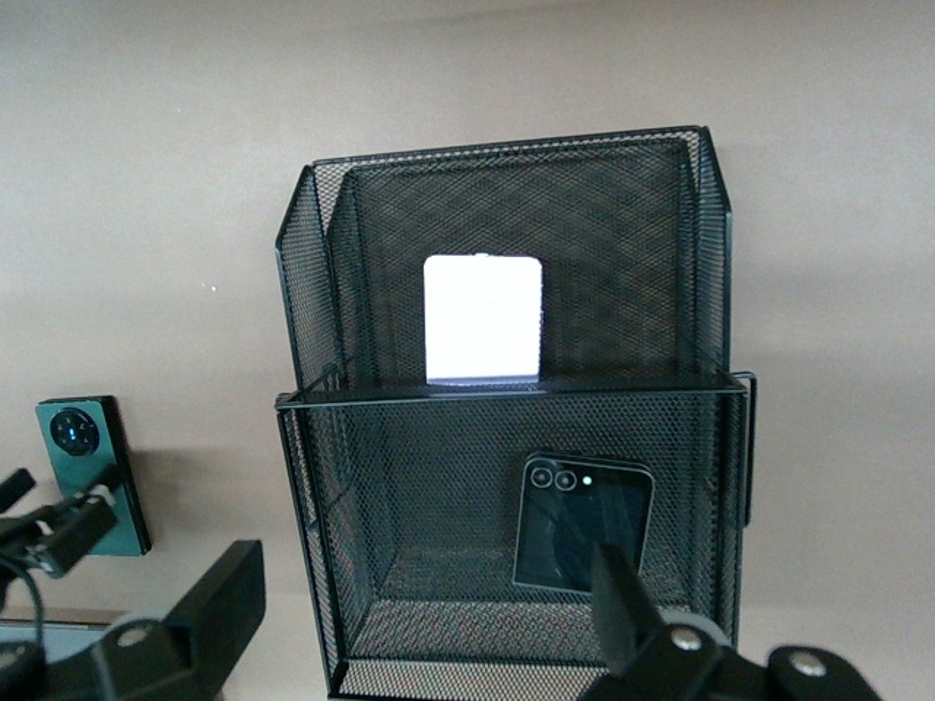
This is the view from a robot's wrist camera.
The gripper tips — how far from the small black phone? roughly 16.7 cm
